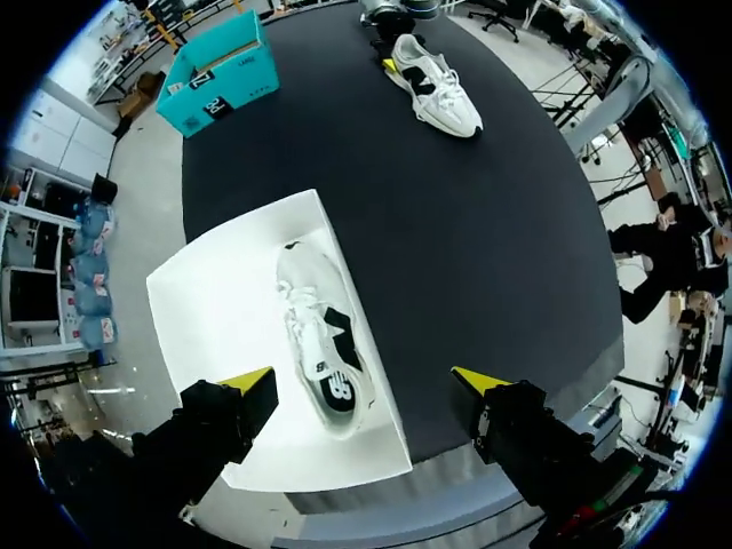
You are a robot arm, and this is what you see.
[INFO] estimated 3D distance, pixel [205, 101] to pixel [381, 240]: 53.6 centimeters.
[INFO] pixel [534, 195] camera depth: 39.9 centimeters.
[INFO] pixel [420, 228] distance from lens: 40.2 centimeters.
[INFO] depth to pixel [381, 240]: 40.2 centimeters.
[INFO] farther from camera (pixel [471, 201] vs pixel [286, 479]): Pixel [471, 201].
